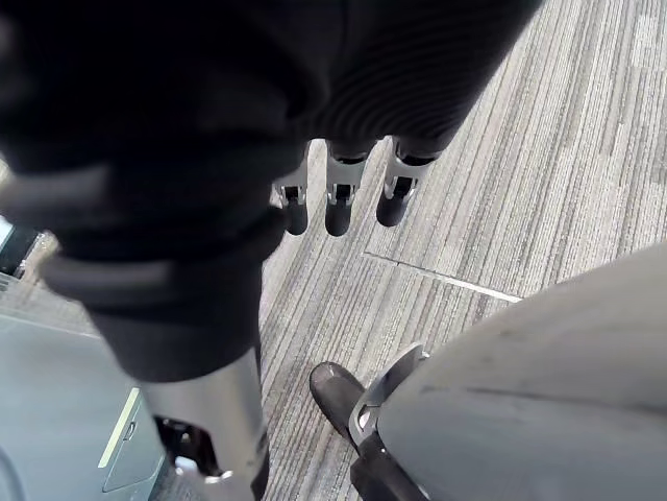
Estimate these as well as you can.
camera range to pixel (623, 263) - 9.8 cm
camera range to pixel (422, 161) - 12.8 cm
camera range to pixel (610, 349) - 8.8 cm
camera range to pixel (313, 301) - 56.0 cm
